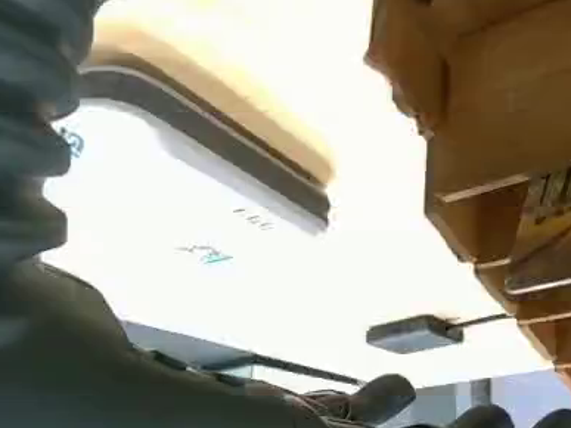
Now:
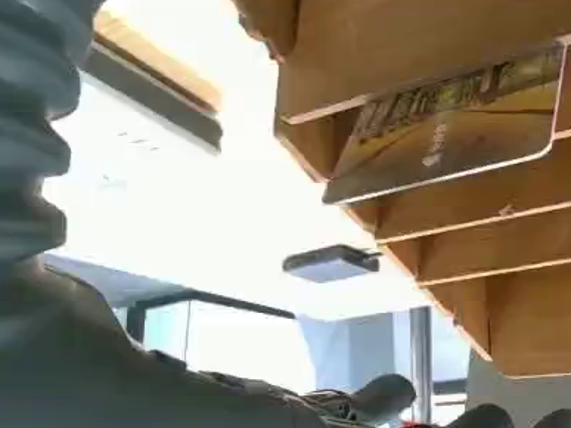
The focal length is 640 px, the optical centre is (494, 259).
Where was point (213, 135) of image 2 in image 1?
[322, 209]
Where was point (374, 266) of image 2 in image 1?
[458, 337]
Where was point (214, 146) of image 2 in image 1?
[324, 221]
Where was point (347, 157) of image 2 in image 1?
[525, 237]
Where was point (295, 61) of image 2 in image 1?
[447, 135]
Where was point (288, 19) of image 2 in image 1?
[438, 93]
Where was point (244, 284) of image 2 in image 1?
[325, 354]
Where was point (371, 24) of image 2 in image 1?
[532, 96]
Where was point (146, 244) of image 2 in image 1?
[237, 315]
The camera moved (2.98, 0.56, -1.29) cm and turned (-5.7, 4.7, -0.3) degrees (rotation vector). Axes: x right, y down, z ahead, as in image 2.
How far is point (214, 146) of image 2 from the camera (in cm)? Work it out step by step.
Same point in image 1: (324, 221)
Lens distortion: small
With the camera's turn undone = (324, 221) rotated by (5.7, -4.7, 0.3) degrees = (264, 154)
Shift in x = 264 − 214 = 50 px
Pixels from centre = 264 − 494 = -230 px
Depth = (focal length × move right − pixels from centre × move ahead) ÷ shift = (640 × 2.98 − (-230) × (-1.29)) ÷ 50 = (1907.2 − 296.7) ÷ 50 = 1610.5 ÷ 50 = 32.2 cm
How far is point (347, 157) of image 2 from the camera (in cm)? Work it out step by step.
Same point in image 1: (525, 237)
Lens distortion: small
With the camera's turn undone = (525, 237) rotated by (5.7, -4.7, 0.3) degrees = (473, 173)
Shift in x = 473 − 347 = 126 px
Pixels from centre = 473 − 494 = -21 px
Depth = (focal length × move right − pixels from centre × move ahead) ÷ shift = (640 × 2.98 − (-21) × (-1.29)) ÷ 126 = (1907.2 − 27.09) ÷ 126 = 1880.11 ÷ 126 = 14.9 cm
